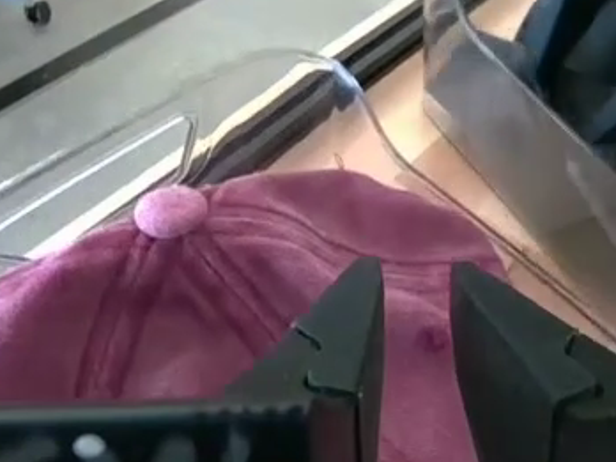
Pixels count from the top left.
I need the offset from my fingertips to the pink hat near column 207, row 285 along my own left/right, up/down and forward/back axes.
A: left: 5.0 cm / down: 1.5 cm / forward: 2.5 cm B: right: 5.0 cm / down: 1.5 cm / forward: 2.5 cm
-> A: left: 5.0 cm / down: 1.5 cm / forward: 2.5 cm
